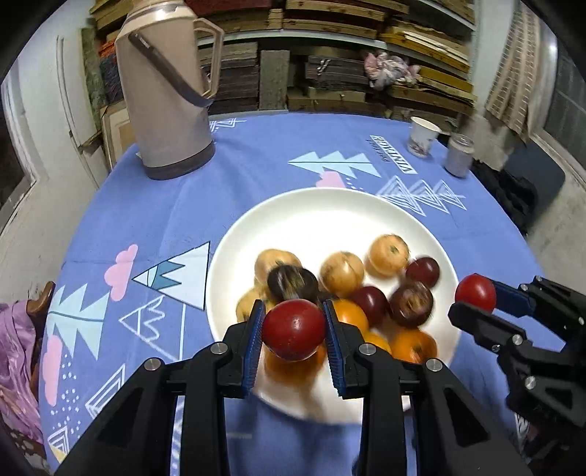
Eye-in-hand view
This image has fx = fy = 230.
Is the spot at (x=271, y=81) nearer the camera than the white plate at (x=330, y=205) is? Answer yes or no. no
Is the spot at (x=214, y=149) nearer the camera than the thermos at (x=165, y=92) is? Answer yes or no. no
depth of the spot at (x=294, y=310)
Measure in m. Close to 0.103 m.
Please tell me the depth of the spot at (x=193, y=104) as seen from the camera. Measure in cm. The spot at (x=193, y=104) sits about 28.7 cm away.
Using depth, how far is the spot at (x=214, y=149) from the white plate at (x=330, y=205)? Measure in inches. Best guess: 11.4 in.
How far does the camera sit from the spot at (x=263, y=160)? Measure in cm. About 38.6 cm.
